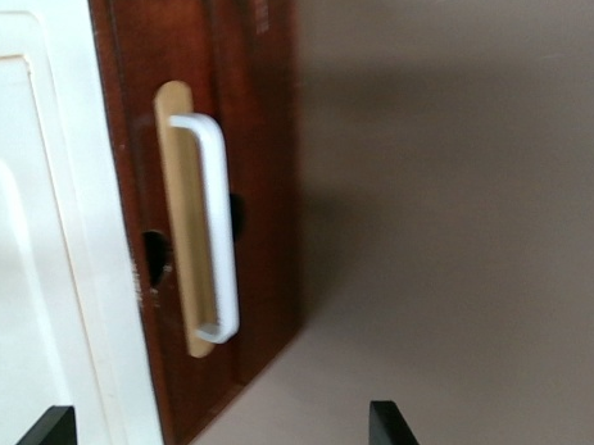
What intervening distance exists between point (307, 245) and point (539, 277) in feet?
0.672

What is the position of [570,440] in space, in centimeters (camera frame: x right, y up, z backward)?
(22.5, -18.1, -42.7)

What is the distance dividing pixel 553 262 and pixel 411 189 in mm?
117

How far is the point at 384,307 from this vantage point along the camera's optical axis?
18.80 inches

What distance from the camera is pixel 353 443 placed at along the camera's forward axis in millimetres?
565

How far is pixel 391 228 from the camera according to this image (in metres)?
0.443

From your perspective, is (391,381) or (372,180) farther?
(391,381)

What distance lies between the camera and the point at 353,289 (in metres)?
0.488

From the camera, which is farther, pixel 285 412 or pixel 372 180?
pixel 285 412

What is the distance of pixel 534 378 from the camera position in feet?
1.389

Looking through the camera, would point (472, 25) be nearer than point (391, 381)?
Yes

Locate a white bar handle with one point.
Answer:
(212, 227)

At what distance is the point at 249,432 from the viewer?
667 millimetres

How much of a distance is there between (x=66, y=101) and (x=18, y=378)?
15.1 cm

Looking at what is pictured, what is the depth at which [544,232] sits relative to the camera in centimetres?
37.8

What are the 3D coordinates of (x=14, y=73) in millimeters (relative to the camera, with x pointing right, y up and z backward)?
(-134, 71, -225)

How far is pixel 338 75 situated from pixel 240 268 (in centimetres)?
18.0

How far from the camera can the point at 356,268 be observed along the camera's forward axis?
478mm
